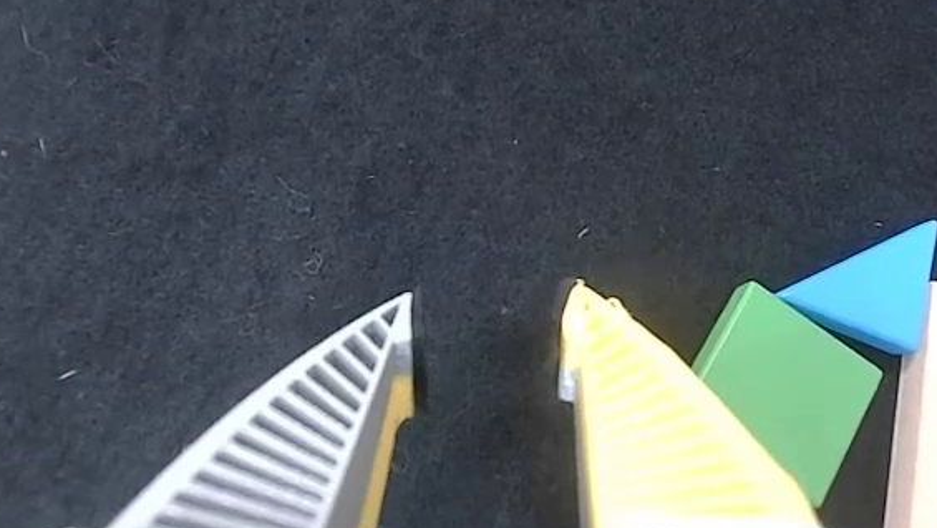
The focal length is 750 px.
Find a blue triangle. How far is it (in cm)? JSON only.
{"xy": [871, 299], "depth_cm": 17.5}
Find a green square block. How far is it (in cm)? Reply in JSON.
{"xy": [798, 387], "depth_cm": 16.2}
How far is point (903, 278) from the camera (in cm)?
17.7
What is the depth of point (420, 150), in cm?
18.0
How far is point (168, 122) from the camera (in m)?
0.175
